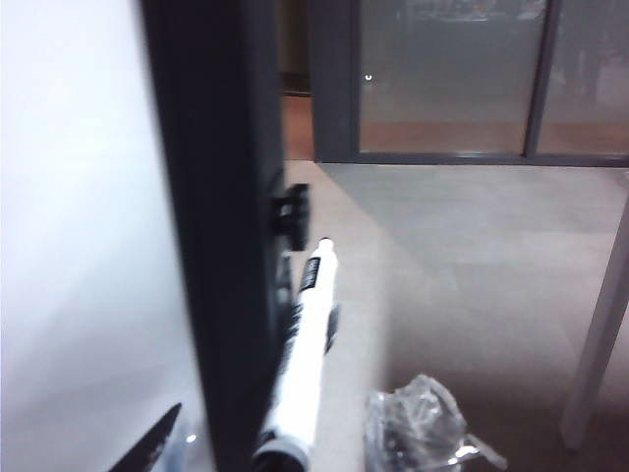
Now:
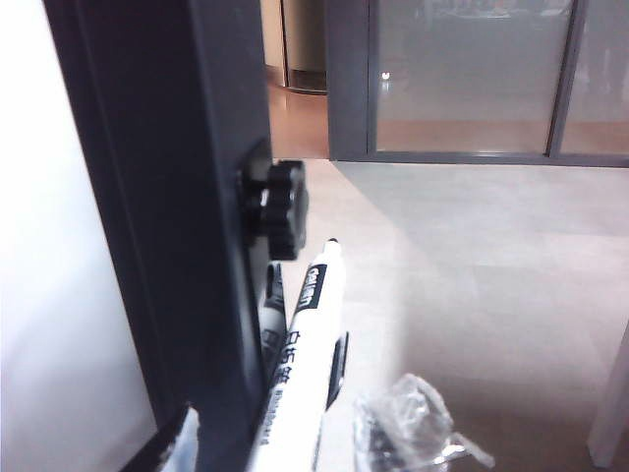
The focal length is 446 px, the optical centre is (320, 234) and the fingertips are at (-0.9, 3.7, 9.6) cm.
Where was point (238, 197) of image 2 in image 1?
[268, 210]
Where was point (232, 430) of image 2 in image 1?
[259, 367]
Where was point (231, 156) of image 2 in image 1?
[265, 184]
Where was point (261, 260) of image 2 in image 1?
[279, 251]
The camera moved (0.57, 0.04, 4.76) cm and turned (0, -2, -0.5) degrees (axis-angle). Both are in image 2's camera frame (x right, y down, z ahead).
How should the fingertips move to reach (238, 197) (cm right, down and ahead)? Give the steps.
Match in image 1: (268, 210)
Lens distortion: small
Corrected for the turn = (268, 210) rotated by (0, 2, 0.5) degrees = (284, 210)
Disparity in x = 284 − 238 = 46 px
Pixels from centre = 284 − 320 = -36 px
Depth = (focal length × move right − pixels from centre × move ahead) / disparity = (446 × 0.57 − (-36) × 4.76) / 46 = (254.22 − (-171.36)) / 46 = 425.58 / 46 = 9.3 cm
Right of the camera = (x − centre x) × depth / focal length = (238 − 320) × 9.3 / 446 = -1.7 cm
Down from the camera = (y − centre y) × depth / focal length = (197 − 234) × 9.3 / 446 = -0.8 cm
Offset = (right, down, depth) − fingertips = (-1.7, -0.8, 9.3) − (-0.9, 3.7, 9.6) = (-0.8, -4.5, -0.3) cm
Would closing now pinch that exact spot? no
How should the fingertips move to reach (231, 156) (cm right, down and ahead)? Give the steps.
Match in image 1: (265, 184)
Lens distortion: small
Corrected for the turn = (265, 184) rotated by (0, 2, 0.5) degrees = (281, 184)
Disparity in x = 281 − 231 = 50 px
Pixels from centre = 281 − 320 = -39 px
Depth = (focal length × move right − pixels from centre × move ahead) / disparity = (446 × 0.57 − (-39) × 4.76) / 50 = (254.22 − (-185.64)) / 50 = 439.86 / 50 = 8.8 cm
Right of the camera = (x − centre x) × depth / focal length = (231 − 320) × 8.8 / 446 = -1.8 cm
Down from the camera = (y − centre y) × depth / focal length = (156 − 234) × 8.8 / 446 = -1.5 cm
Offset = (right, down, depth) − fingertips = (-1.8, -1.5, 8.8) − (-0.9, 3.7, 9.6) = (-0.9, -5.2, -0.8) cm
Would closing now pinch that exact spot? no
